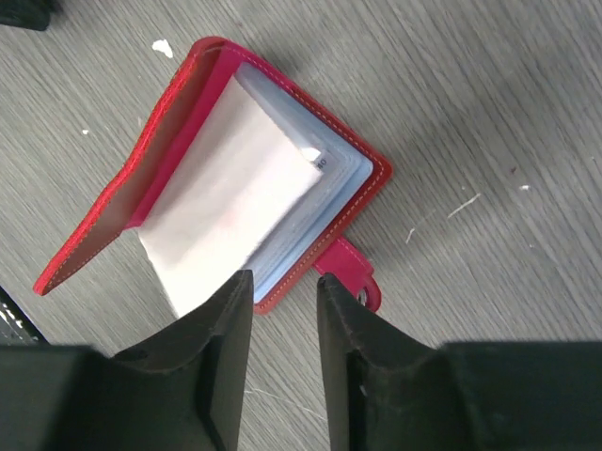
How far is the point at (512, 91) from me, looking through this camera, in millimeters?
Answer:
The camera is 162 millimeters from the point at (512, 91).
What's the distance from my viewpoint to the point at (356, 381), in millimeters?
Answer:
Somewhere near 58 millimeters.
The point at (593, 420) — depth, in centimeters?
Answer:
It's 3.1 centimeters away.
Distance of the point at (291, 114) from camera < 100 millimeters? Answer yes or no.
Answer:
No.
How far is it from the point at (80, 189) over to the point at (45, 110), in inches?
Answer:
I'd say 1.7 inches.
